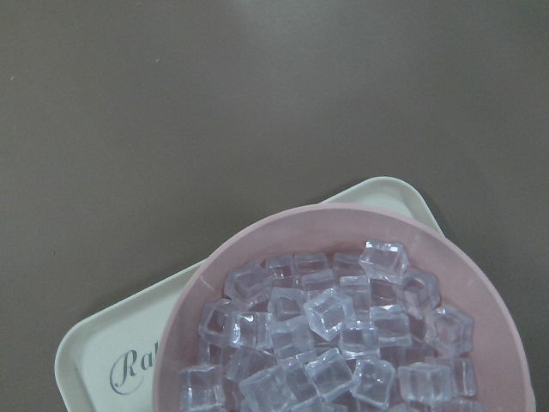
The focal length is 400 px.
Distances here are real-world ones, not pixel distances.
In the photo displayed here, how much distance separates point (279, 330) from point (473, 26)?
316 millimetres

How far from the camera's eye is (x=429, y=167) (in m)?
0.33

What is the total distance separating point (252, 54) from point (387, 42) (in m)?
0.12

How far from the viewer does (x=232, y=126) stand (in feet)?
1.10

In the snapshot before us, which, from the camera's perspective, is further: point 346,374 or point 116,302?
point 116,302

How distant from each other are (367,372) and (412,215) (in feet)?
0.45

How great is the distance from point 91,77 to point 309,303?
26.4 centimetres

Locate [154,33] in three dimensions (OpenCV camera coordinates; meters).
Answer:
(-0.105, -0.153, 0.349)

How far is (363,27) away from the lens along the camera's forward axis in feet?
1.16

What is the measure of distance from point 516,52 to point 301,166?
220 millimetres

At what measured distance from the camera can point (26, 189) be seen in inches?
12.77

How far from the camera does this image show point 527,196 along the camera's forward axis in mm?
331

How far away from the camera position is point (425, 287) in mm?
258

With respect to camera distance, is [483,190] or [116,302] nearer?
[116,302]

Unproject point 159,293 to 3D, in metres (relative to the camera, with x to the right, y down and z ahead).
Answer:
(-0.090, 0.066, 0.309)

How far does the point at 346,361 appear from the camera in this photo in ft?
0.80

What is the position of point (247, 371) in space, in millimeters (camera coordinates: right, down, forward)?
(-17, 99, 242)

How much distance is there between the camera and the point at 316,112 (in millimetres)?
340

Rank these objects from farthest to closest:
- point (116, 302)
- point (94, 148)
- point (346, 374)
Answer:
point (94, 148), point (116, 302), point (346, 374)

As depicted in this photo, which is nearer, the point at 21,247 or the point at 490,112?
the point at 21,247

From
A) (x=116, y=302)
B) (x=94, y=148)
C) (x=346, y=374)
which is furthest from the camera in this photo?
(x=94, y=148)

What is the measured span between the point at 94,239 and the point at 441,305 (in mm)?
261

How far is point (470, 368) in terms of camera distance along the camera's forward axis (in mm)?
247
